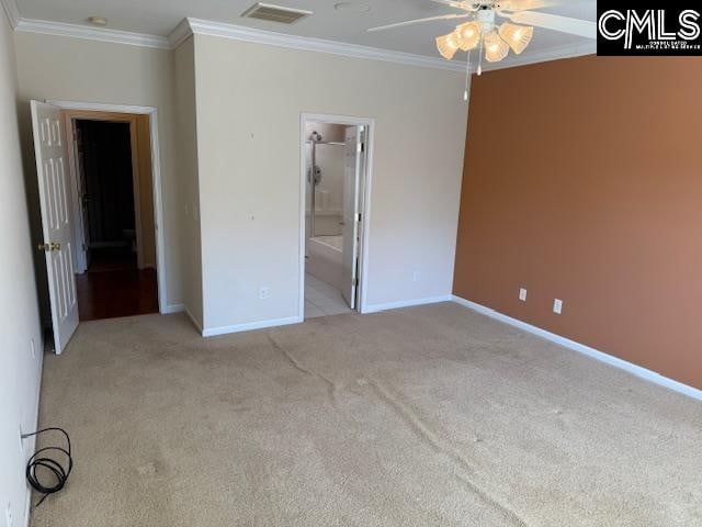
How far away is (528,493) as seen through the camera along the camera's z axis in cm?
242

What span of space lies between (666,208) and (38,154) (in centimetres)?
460

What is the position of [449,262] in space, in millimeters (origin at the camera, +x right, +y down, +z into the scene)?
(1130, -6, 5543)

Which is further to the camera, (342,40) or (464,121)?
(464,121)

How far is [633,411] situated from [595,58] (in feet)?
8.92

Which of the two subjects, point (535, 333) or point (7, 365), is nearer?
point (7, 365)

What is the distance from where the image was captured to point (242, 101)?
4023 mm

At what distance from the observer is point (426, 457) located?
2.67 meters

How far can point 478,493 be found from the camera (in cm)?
240

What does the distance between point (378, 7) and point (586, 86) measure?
195cm

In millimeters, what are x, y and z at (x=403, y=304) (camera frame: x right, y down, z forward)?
(579, 457, 5355)

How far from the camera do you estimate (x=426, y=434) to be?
9.50ft

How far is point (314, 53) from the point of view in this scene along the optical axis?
4230mm

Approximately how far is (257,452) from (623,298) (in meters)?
3.07

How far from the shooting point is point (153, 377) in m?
3.50

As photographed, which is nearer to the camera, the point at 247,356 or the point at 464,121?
the point at 247,356

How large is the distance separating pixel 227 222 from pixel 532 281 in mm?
2887

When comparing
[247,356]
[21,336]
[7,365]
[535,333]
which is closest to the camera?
[7,365]

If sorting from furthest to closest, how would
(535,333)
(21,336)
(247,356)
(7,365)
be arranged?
(535,333)
(247,356)
(21,336)
(7,365)

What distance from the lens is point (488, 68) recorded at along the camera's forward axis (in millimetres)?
4859

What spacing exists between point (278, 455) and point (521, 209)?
3277 mm

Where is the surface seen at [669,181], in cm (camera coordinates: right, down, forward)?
(232, -59, 351)

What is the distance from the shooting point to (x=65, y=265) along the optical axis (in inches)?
164
